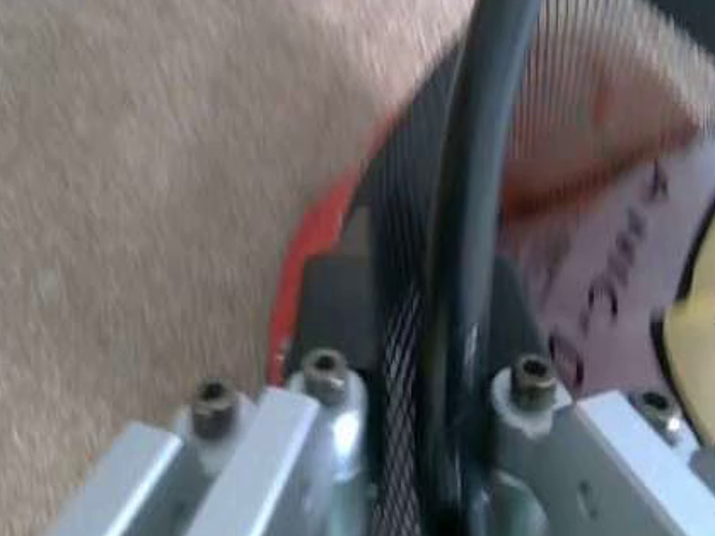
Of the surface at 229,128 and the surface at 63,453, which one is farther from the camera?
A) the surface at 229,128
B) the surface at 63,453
A

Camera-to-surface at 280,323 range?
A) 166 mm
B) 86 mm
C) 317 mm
C

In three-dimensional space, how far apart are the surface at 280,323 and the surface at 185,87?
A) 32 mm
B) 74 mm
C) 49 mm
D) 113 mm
D

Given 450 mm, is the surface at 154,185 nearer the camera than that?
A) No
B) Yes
B

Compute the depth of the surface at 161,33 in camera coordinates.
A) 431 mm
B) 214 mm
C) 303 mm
C

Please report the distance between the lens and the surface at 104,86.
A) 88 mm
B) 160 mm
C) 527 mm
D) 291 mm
D

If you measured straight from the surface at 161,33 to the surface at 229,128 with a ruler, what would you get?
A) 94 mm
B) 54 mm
B

